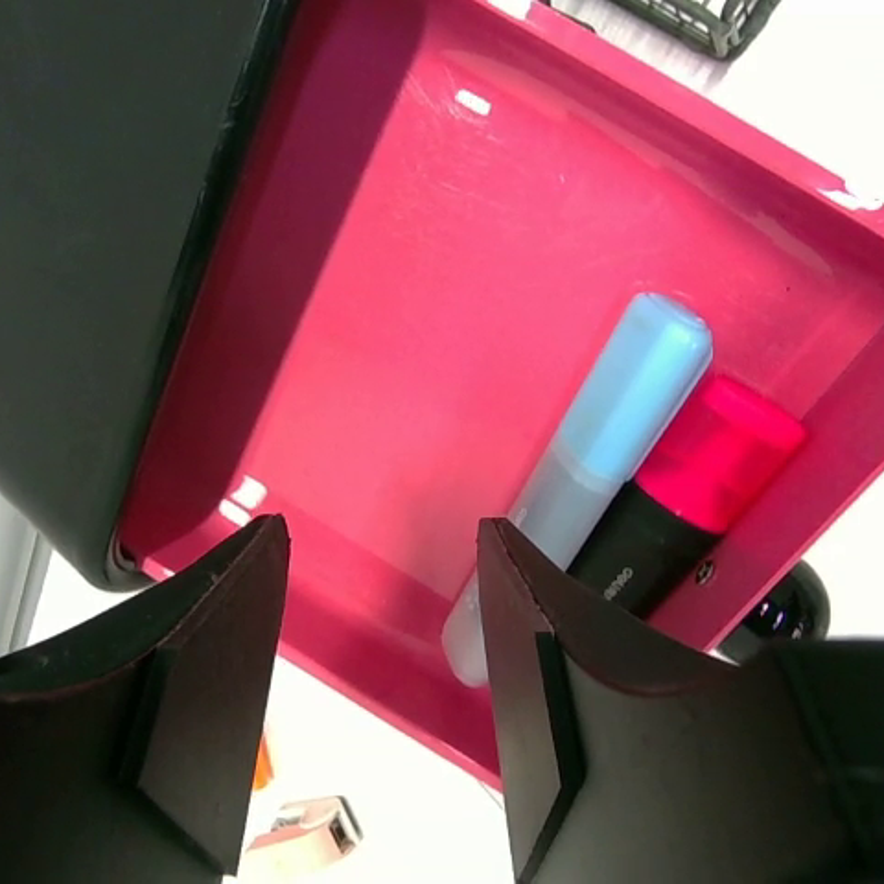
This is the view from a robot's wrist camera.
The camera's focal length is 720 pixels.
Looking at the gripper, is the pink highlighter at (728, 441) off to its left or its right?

Right

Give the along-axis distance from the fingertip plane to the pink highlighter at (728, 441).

2.4 cm

